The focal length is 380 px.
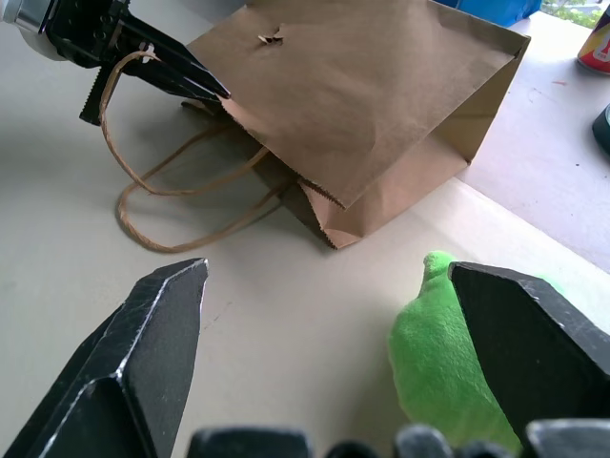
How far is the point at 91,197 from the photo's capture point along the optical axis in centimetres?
27.0

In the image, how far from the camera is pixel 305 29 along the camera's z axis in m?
0.28

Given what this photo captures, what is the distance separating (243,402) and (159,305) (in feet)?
0.43

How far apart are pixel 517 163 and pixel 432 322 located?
0.622 ft

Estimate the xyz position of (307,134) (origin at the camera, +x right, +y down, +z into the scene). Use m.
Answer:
(0.005, -0.059, 0.234)

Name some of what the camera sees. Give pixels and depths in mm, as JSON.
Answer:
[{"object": "green plush toy", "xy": [443, 367], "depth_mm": 142}, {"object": "brown paper bag", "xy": [362, 94], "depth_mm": 227}]

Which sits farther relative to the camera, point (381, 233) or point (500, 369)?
point (381, 233)

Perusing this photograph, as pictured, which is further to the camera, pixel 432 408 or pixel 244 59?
pixel 244 59

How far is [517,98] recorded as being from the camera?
0.33 metres

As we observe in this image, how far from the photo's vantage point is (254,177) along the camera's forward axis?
0.28 meters

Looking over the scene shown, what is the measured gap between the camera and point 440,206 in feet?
0.86

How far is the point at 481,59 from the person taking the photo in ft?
0.71

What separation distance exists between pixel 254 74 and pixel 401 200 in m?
0.14

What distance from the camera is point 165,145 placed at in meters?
0.30

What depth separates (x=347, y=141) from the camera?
0.22 metres

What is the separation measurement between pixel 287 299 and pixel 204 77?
0.16m

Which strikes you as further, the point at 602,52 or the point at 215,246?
the point at 602,52

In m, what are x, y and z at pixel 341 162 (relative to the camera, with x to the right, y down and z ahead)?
(0.024, -0.038, 0.218)
